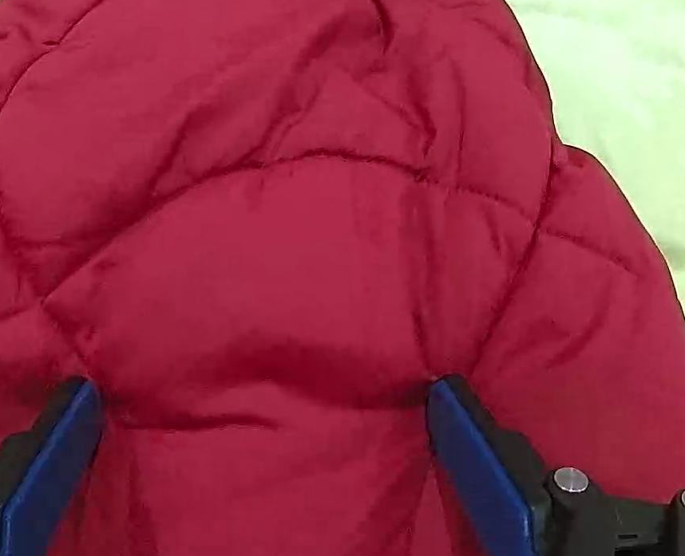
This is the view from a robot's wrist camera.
- depth at the point at (x=393, y=162) (millimetres): 133
- depth to the point at (x=188, y=146) (millimetres): 123
- the point at (x=69, y=225) vs the point at (x=271, y=41) farther: point at (x=271, y=41)
- the point at (x=95, y=95) to the point at (x=271, y=41) dist (millimetres): 57
- the point at (x=9, y=186) camera depth (millimetres): 107
- the point at (x=95, y=95) depth (millimetres): 126
